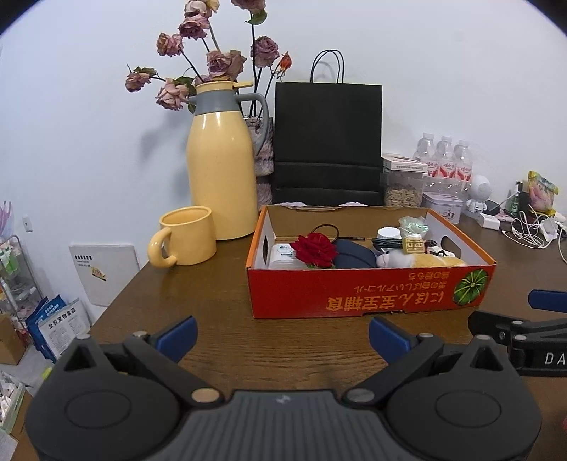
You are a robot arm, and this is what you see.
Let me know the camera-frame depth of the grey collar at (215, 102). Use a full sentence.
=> The grey collar at (215, 102) sits 41.5 cm from the camera.
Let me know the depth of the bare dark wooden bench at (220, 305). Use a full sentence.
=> The bare dark wooden bench at (220, 305) sits 33.6 cm from the camera.
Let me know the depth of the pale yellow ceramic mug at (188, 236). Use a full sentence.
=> The pale yellow ceramic mug at (188, 236) sits 40.8 cm from the camera.
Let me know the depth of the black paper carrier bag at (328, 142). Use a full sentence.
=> The black paper carrier bag at (328, 142) sits 56.8 cm from the camera.
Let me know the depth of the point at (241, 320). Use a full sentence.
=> The point at (241, 320) sits 31.1 cm from the camera.
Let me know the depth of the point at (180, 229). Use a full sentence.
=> The point at (180, 229) sits 39.8 cm from the camera.
